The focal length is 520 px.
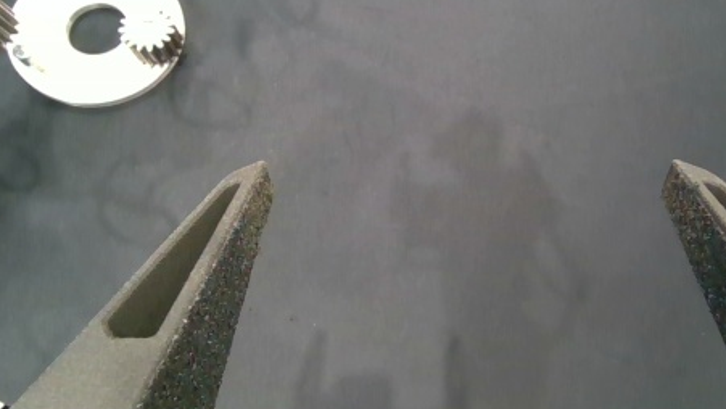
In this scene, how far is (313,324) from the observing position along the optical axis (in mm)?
412

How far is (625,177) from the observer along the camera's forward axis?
1.460 feet

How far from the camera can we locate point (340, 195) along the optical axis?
0.440 m

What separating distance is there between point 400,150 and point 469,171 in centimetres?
6.2

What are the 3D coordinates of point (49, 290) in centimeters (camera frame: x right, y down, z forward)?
(-23.5, 6.5, 41.9)

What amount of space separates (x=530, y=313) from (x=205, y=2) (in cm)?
39.5

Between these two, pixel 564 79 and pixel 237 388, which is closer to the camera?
pixel 237 388

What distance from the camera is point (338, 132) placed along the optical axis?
1.492 feet

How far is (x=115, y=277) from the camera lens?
42.1cm

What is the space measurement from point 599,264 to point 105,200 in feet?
1.337

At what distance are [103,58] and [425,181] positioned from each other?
0.950ft

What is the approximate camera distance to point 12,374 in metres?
0.404

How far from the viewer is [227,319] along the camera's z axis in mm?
100

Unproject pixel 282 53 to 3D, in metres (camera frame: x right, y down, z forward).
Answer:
(-0.070, -0.134, 0.474)

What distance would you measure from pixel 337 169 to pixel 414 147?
0.069 metres

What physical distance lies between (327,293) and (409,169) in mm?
124

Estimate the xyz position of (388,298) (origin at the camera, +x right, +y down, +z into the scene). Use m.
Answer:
(0.021, 0.075, 0.418)

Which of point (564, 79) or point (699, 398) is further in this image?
point (564, 79)

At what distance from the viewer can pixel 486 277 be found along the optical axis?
1.385 feet

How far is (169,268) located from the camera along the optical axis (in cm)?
9.7

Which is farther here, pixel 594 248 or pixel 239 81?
pixel 239 81
